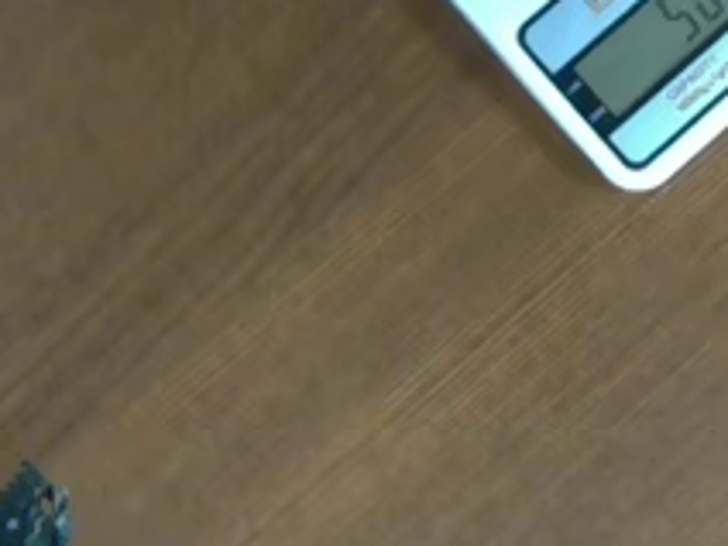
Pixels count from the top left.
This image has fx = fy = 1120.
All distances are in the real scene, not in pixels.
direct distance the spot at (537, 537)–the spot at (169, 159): 16.4 cm.
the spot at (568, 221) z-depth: 34.1 cm.
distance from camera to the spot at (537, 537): 34.1 cm.
